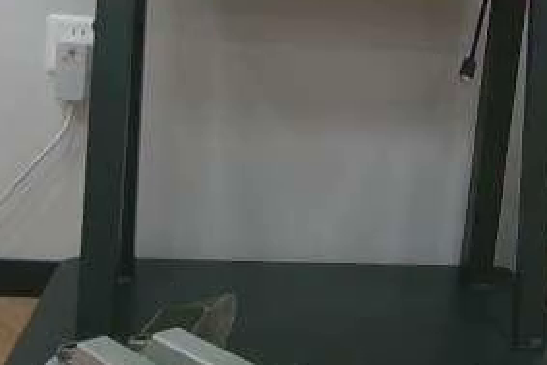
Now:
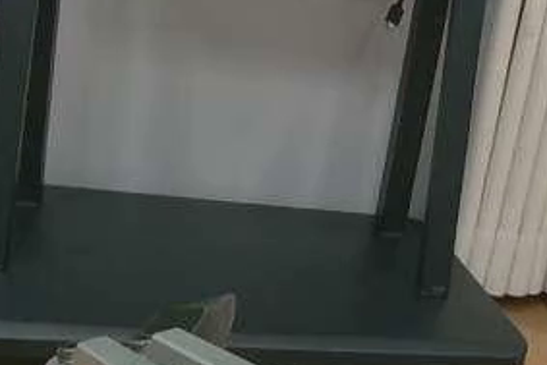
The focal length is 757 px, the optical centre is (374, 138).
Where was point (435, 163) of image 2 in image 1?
[524, 214]
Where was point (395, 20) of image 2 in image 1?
[469, 73]
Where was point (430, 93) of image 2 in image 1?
[508, 142]
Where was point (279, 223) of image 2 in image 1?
[367, 281]
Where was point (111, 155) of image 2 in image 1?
[197, 224]
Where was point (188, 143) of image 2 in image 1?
[271, 207]
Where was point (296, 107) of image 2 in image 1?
[374, 163]
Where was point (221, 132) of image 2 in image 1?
[302, 193]
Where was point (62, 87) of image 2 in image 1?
[148, 162]
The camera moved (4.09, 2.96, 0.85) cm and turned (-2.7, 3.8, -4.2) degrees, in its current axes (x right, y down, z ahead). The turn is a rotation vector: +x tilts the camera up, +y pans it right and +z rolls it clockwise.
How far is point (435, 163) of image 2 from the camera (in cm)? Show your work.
In image 1: (524, 214)
Lens distortion: small
Without the rotation = (524, 214) rotated by (2.7, -3.8, 4.2) degrees = (467, 186)
Parallax in x = 467 - 435 = 32 px
Pixels from centre = 467 - 374 = 93 px
Depth = (focal length * move right - pixels from centre * move ahead) / parallax = (757 * 4.09 - 93 * 0.85) / 32 = (3096.13 - 79.05) / 32 = 3017.08 / 32 = 94.3 cm
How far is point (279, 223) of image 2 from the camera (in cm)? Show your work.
In image 1: (367, 281)
Lens distortion: small
Without the rotation = (367, 281) rotated by (2.7, -3.8, 4.2) degrees = (308, 242)
Parallax in x = 308 - 279 = 29 px
Pixels from centre = 308 - 374 = -66 px
Depth = (focal length * move right - pixels from centre * move ahead) / parallax = (757 * 4.09 - (-66) * 0.85) / 29 = (3096.13 - (-56.1)) / 29 = 3152.23 / 29 = 108.7 cm
